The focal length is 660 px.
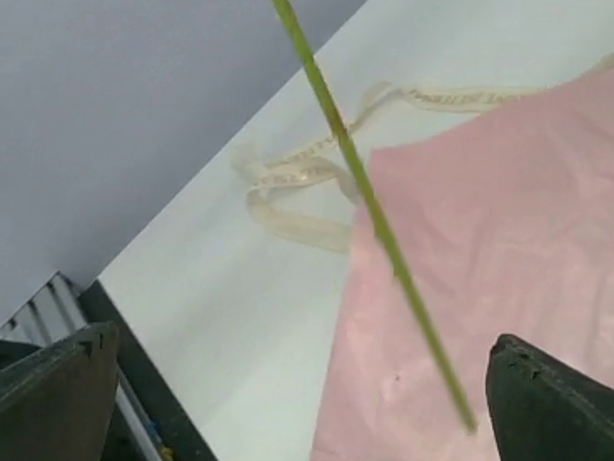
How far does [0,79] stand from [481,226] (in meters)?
0.487

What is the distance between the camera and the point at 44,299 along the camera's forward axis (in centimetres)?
72.9

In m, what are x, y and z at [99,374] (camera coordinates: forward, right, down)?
(0.137, -0.044, 0.031)

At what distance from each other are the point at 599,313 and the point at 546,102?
0.168m

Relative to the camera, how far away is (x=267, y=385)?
1.578 ft

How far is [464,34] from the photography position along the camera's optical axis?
2.015 feet

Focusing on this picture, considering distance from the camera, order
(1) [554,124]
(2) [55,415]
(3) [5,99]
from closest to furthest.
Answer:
(2) [55,415] < (1) [554,124] < (3) [5,99]

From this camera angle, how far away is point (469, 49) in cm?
59.5

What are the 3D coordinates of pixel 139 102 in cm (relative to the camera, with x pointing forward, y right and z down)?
(72.6, -18.4, -13.9)

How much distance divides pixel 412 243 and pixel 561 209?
102 mm

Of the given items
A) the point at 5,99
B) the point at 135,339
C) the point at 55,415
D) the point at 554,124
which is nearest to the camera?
the point at 55,415

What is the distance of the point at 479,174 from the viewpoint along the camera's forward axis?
0.468 m

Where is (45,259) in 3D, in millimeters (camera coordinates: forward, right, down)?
(741, -297, 34)

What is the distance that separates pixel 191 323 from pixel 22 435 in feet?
1.573

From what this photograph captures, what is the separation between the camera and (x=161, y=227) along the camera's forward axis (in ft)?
2.270

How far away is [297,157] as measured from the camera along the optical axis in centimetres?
62.3

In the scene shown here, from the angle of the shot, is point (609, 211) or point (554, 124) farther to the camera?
point (554, 124)

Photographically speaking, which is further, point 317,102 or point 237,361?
point 317,102

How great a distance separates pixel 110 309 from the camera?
2.144 feet

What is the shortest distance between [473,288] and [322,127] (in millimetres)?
279

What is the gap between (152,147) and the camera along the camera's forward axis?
2.471 ft

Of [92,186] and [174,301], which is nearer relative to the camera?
[174,301]
